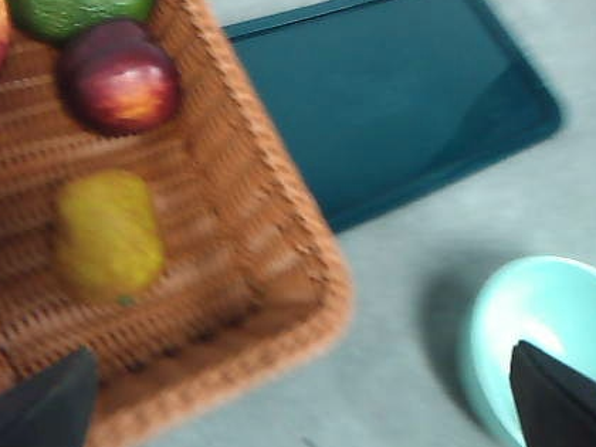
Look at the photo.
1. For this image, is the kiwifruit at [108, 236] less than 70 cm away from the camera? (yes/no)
yes
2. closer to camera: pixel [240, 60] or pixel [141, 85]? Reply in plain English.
The closer one is pixel [141, 85].
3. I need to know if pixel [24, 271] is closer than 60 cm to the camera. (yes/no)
yes
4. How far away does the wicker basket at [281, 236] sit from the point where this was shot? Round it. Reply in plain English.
About 35 cm.
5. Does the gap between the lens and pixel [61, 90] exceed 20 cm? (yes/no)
yes
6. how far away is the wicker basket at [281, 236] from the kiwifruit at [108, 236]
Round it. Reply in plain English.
9 cm or so.
